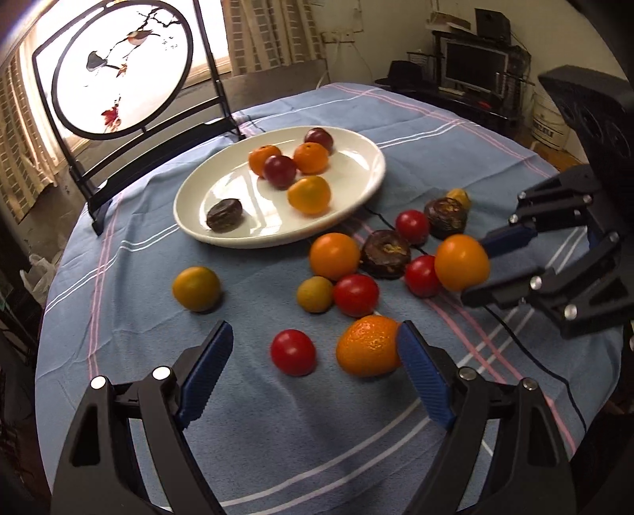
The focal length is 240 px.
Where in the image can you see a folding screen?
(122, 71)

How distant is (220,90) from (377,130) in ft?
1.032

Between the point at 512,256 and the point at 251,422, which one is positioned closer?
the point at 251,422

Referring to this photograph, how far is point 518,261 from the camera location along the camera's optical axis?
0.169 m

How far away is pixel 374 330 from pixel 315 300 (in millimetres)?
52

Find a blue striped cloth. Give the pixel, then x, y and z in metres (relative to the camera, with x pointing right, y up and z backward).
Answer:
(131, 317), at (-0.181, -0.056, -0.188)

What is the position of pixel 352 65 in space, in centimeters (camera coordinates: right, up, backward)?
(21.0, 107.0, -100.6)

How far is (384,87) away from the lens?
1.093 metres

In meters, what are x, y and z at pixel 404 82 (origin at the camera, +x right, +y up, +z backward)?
(0.483, 0.948, -0.973)

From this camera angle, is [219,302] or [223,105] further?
[223,105]

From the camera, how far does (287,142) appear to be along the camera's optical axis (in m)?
0.348

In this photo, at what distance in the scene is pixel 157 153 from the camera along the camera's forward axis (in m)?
0.381

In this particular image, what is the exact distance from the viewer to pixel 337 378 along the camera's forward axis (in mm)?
141

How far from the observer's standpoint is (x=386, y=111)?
443mm

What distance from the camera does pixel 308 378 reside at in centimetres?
14.4

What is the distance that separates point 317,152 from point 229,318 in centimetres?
21.0

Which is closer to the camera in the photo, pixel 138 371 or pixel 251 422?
pixel 251 422

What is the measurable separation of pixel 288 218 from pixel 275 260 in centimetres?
5.1

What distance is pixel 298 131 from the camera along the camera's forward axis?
13.54 inches

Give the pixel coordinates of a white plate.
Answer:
(356,190)
